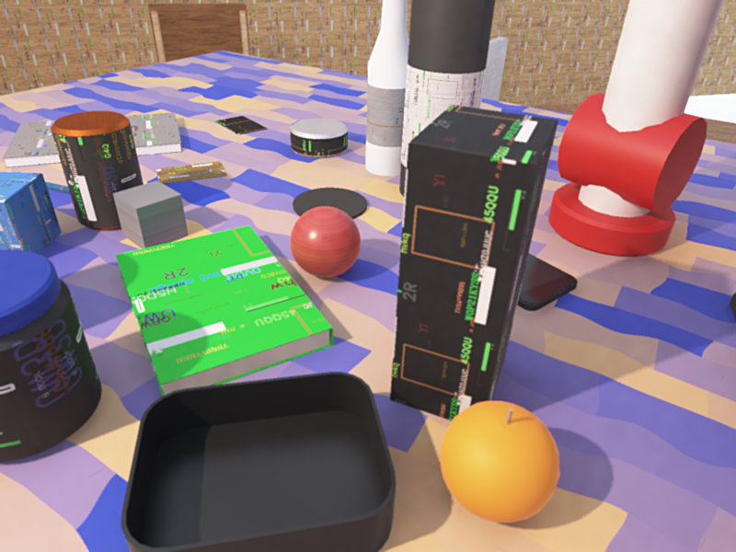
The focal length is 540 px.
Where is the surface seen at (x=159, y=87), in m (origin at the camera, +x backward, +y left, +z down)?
(-1.072, 0.417, -0.376)

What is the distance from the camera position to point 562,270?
52.2cm

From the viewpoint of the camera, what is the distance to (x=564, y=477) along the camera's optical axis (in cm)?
33.4

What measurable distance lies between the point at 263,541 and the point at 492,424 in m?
0.13

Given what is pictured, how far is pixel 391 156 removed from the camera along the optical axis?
0.71 meters

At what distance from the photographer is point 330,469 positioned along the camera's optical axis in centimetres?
33.1

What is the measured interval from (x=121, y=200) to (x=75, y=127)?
8.2cm

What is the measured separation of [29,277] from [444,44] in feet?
1.44

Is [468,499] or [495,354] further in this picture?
[495,354]

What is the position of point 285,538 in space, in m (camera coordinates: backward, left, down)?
(-0.263, 0.040, 0.129)

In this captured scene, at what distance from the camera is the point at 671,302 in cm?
49.7

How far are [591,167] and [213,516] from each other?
474mm

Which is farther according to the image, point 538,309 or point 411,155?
point 538,309

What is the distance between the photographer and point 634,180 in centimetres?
52.3

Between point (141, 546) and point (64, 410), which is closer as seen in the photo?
point (141, 546)

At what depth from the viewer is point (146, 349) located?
0.42 metres

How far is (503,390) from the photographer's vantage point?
0.40 m
